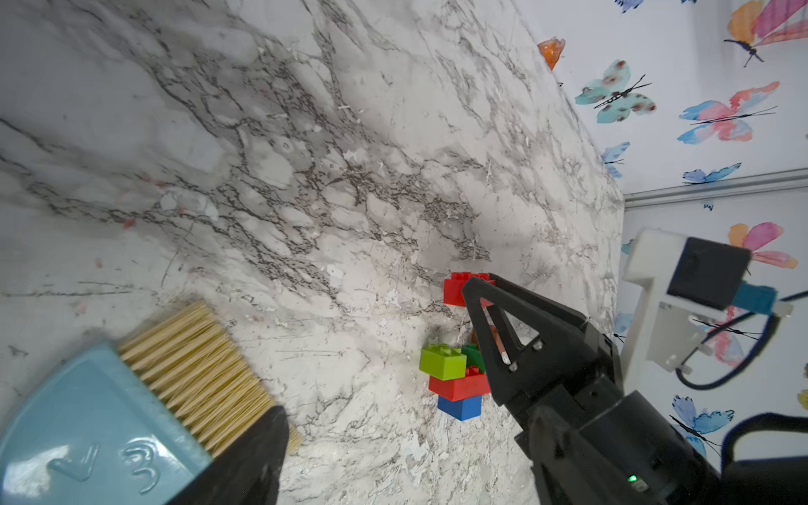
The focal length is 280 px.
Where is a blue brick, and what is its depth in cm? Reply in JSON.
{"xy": [464, 409], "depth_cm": 26.8}
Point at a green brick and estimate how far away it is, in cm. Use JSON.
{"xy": [442, 358], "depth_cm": 25.4}
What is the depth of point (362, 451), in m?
0.234
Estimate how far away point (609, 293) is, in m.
0.657
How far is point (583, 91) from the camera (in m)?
0.518
